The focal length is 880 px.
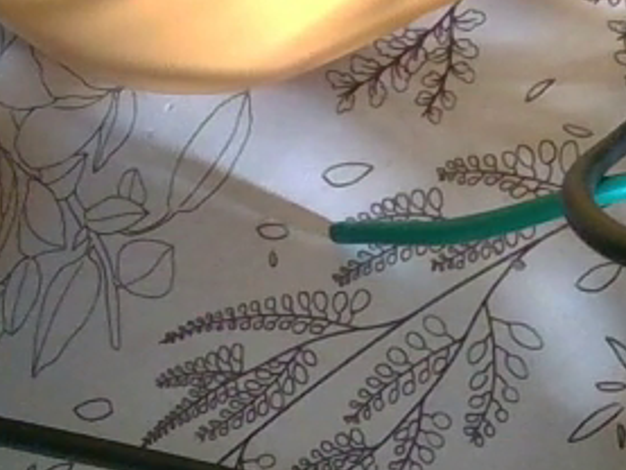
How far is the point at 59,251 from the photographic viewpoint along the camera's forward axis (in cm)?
13.1

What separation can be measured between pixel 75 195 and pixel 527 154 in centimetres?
6.6

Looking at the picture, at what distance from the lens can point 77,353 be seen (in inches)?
4.97

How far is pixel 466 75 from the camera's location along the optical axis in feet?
0.406

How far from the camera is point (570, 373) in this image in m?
0.111

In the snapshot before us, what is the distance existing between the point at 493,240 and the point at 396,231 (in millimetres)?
13

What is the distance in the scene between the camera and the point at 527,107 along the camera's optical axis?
4.75 inches

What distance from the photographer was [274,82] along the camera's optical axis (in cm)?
12.8

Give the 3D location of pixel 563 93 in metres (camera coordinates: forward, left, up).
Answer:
(0.120, -0.035, 0.020)

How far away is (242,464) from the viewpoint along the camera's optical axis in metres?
0.117

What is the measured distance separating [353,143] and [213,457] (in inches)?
1.83

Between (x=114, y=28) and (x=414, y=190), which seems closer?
(x=114, y=28)

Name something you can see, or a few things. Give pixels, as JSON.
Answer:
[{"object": "tangled cables", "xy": [518, 218]}]

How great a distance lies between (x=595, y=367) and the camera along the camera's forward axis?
0.363ft

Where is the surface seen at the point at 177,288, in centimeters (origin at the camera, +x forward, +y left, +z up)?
(12.5, 1.9, -0.7)

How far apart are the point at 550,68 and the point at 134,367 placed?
0.233 ft

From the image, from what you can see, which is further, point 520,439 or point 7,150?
point 7,150

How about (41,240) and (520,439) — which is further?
(41,240)
